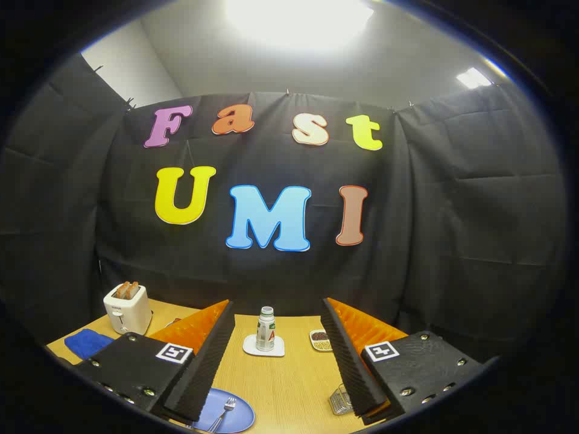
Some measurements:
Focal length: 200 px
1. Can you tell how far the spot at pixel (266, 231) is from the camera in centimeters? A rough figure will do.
Approx. 59 cm
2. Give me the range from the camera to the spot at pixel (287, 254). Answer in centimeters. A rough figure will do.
Approx. 59 cm
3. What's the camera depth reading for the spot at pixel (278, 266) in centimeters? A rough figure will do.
Approx. 59 cm
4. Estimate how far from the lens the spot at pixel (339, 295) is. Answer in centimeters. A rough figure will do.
Approx. 60 cm
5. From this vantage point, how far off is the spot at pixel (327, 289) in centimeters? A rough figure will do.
Approx. 60 cm
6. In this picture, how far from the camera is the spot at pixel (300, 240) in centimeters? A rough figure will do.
Approx. 60 cm
